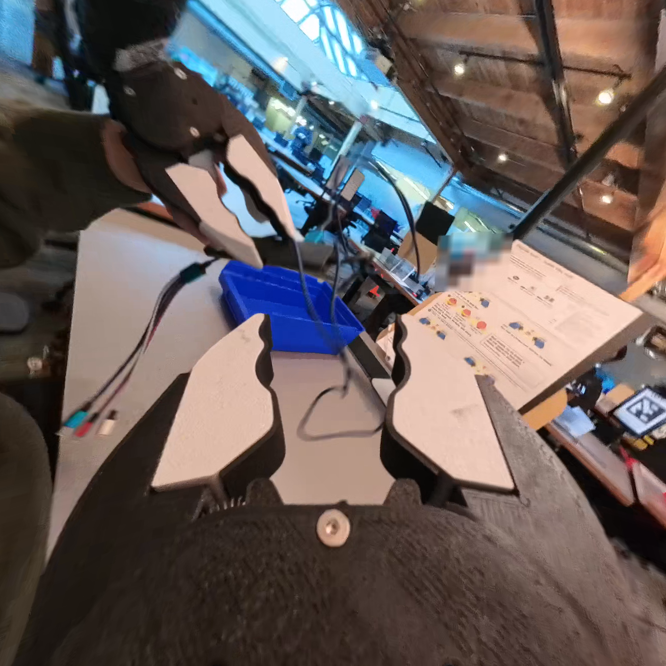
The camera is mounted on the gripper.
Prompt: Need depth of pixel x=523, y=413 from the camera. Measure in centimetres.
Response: 51.5 centimetres

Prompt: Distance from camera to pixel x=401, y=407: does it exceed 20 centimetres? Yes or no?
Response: no

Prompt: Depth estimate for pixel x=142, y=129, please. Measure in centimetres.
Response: 19.1 centimetres

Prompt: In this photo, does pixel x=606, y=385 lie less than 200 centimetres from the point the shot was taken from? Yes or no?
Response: no

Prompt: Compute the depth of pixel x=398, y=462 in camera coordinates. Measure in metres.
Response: 0.073 metres

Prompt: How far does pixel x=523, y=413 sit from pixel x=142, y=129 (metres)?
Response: 0.648 metres

